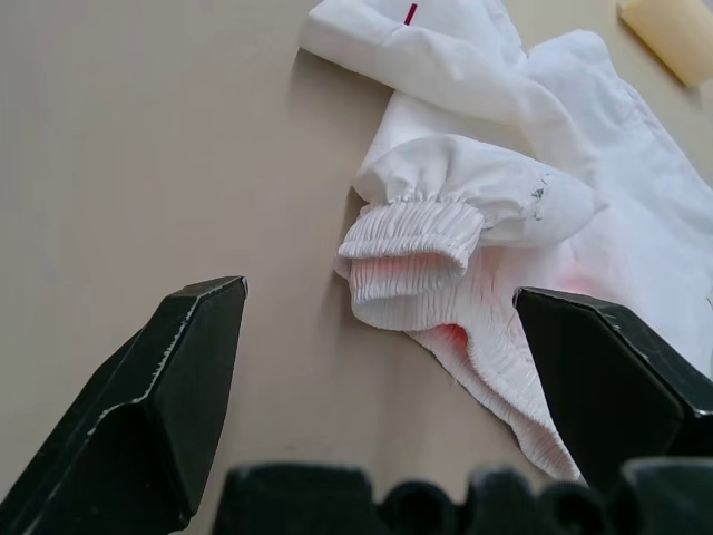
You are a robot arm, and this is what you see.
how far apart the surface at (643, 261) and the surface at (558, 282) ~8.3cm
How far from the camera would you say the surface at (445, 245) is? Looks like 13.5cm.
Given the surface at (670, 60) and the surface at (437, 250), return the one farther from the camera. I'd go with the surface at (670, 60).
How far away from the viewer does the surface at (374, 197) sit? Roughly 16.7cm from the viewpoint.
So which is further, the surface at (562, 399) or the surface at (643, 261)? My answer is the surface at (643, 261).
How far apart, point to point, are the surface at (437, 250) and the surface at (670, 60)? Straight line: 57.0cm.
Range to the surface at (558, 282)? Close to 19.4cm.
